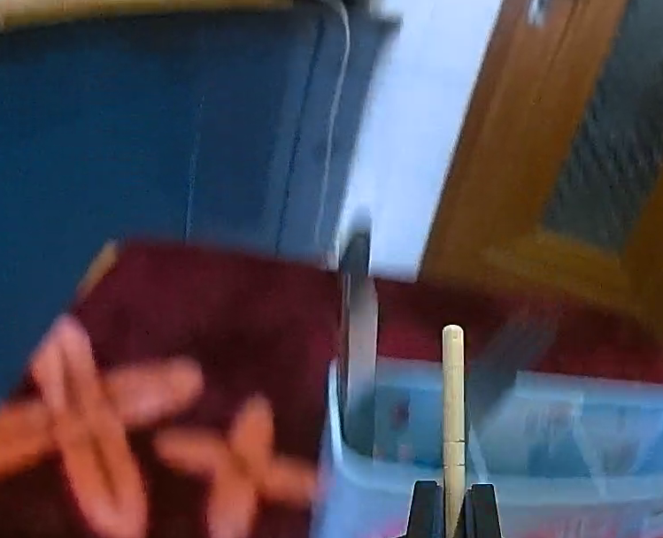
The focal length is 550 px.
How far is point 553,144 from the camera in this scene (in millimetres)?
1320

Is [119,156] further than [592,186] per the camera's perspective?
No

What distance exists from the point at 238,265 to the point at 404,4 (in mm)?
1227

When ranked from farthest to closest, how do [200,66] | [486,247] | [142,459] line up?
[486,247], [200,66], [142,459]

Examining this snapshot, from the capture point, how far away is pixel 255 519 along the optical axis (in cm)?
26.8

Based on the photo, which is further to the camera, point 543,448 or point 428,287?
point 428,287

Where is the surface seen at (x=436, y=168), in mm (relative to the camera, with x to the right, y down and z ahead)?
(297, -297, 1565)

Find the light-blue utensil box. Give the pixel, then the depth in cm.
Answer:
(560,450), 25.1 cm

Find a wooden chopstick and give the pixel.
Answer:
(454,388)

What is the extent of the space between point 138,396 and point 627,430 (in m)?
0.294

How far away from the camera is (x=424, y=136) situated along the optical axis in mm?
1544

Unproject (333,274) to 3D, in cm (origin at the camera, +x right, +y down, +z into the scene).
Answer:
(0.2, 0.5, 49.6)

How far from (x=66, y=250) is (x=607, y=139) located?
1.247m

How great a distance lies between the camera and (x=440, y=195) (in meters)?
1.588

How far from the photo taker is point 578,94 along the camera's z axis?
4.078ft

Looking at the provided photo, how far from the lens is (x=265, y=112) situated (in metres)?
1.098

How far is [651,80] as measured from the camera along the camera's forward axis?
3.805ft

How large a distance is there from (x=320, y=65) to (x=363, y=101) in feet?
1.163

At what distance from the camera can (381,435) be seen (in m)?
0.246
